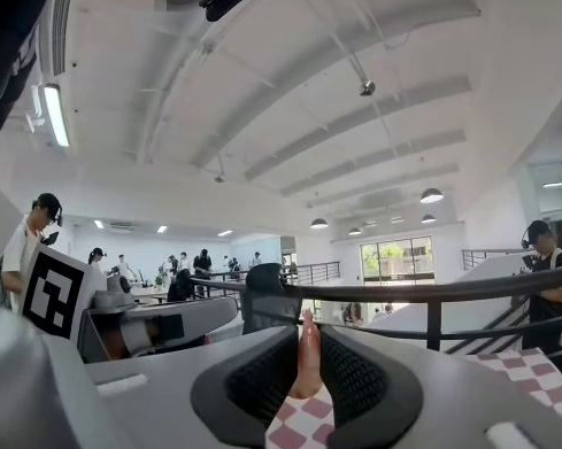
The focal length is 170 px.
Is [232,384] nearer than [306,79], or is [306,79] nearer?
[232,384]

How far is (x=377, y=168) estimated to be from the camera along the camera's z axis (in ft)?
13.09

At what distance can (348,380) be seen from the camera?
0.202 ft

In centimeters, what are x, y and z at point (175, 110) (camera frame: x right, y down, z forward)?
(-160.1, -168.1, 221.3)

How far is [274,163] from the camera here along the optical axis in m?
4.16

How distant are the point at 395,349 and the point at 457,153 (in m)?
5.31

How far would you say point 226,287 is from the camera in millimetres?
1545

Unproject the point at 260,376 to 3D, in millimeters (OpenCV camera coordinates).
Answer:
(-12, 70, 64)

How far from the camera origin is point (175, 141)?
3.03 metres

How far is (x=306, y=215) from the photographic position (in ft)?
19.44

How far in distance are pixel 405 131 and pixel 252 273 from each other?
12.888 ft

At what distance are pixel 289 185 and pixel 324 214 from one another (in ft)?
5.45

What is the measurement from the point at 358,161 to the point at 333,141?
1040 millimetres

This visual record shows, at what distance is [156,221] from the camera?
11.931ft

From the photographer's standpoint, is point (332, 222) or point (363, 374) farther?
point (332, 222)

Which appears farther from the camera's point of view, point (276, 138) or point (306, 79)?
point (276, 138)

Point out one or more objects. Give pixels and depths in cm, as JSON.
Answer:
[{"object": "small orange-pink shrimp", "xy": [308, 357], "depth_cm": 8.9}]

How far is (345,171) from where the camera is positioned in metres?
4.30
